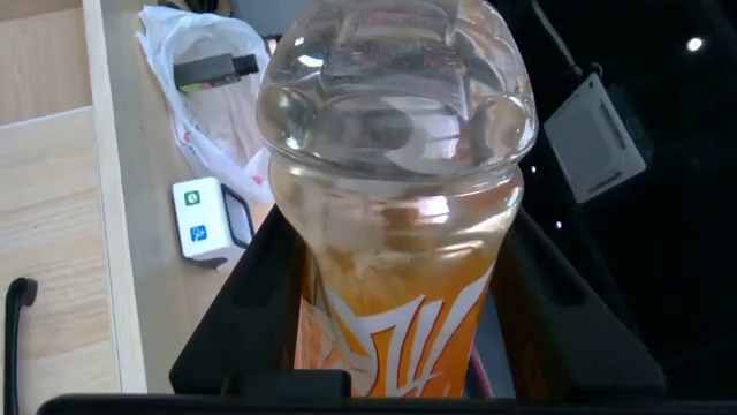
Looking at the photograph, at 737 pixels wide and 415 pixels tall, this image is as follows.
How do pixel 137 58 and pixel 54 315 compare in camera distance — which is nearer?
pixel 54 315

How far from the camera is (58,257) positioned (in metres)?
0.331

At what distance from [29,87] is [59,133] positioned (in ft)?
2.899

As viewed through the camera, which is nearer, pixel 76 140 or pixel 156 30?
pixel 76 140

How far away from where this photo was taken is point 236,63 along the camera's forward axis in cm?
63.5

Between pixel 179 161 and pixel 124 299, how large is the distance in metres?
0.241

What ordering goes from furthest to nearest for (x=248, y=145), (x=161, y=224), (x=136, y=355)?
1. (x=248, y=145)
2. (x=161, y=224)
3. (x=136, y=355)

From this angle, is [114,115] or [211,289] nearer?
[114,115]

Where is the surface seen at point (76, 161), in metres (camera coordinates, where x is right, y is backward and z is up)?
(-0.278, -0.359, 0.045)

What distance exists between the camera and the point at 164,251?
15.88 inches

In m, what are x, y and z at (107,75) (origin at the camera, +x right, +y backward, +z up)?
(-0.269, -0.388, 0.138)

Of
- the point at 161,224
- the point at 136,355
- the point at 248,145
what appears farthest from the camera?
the point at 248,145

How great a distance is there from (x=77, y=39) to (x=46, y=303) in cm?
102.3

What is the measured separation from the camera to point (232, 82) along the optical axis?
0.670 m

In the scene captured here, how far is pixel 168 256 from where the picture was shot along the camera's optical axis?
0.410 metres

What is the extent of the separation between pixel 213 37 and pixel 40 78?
693 mm

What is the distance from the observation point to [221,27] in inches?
25.01

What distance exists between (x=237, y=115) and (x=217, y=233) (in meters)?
0.438

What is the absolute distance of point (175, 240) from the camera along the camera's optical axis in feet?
1.432

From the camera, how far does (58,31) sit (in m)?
1.042

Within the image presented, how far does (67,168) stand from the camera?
357 millimetres

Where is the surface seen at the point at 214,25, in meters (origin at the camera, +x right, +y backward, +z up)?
(-0.255, -0.627, 0.305)

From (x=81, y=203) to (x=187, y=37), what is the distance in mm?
361
